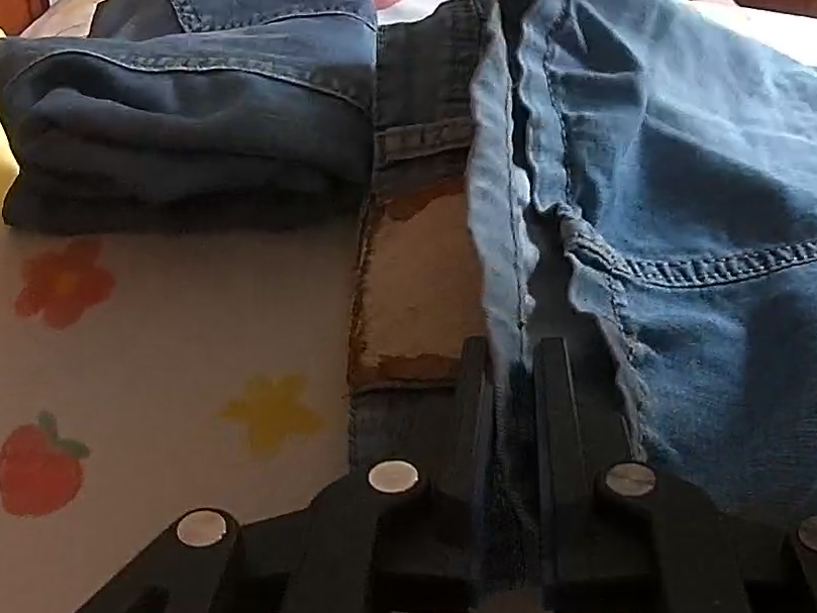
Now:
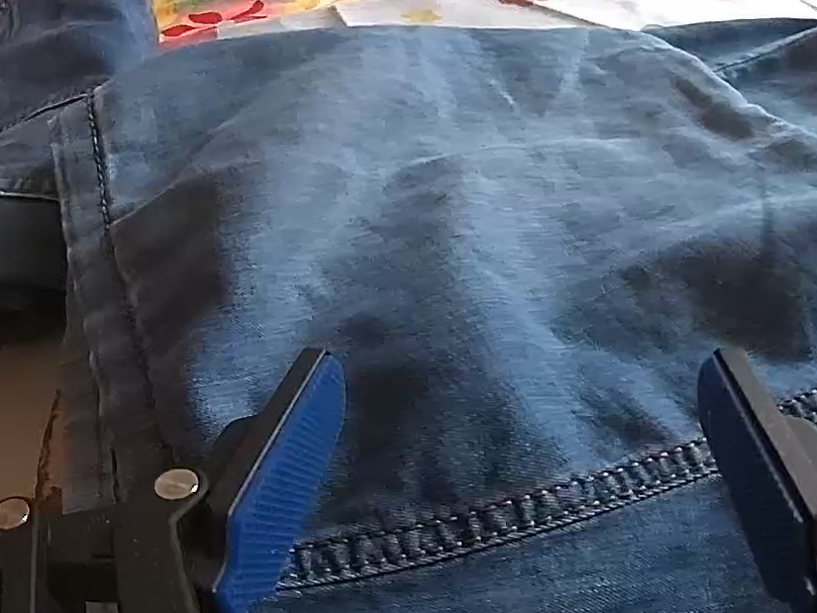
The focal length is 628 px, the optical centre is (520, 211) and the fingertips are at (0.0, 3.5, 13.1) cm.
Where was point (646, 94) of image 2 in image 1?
[814, 112]
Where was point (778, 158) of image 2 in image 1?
out of view
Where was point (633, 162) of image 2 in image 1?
[814, 160]
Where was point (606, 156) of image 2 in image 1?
[796, 149]
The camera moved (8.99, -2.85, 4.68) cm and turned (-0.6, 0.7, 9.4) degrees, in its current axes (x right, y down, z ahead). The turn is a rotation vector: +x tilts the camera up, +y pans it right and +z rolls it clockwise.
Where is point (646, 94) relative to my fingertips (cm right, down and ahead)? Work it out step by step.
Same point in image 1: (814, 112)
Lens distortion: too large to triangulate
Depth ≈ 25.3 cm
Right of the camera ≈ 5.2 cm
Down from the camera ≈ -4.9 cm
Offset = (right, down, depth) − fingertips = (5.2, -4.9, 25.3) − (0.0, 3.5, 13.1) = (5.2, -8.4, 12.2) cm
Is that point where the fingertips would close? no
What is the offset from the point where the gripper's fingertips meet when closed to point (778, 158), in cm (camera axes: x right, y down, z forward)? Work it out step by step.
Same point in image 1: out of view, so can't triangulate
Depth ≈ 22.0 cm
Right of the camera ≈ 9.6 cm
Down from the camera ≈ -2.0 cm
Offset = (right, down, depth) − fingertips = (9.6, -2.0, 22.0) − (0.0, 3.5, 13.1) = (9.6, -5.5, 8.9) cm
Is that point where the fingertips would close? no
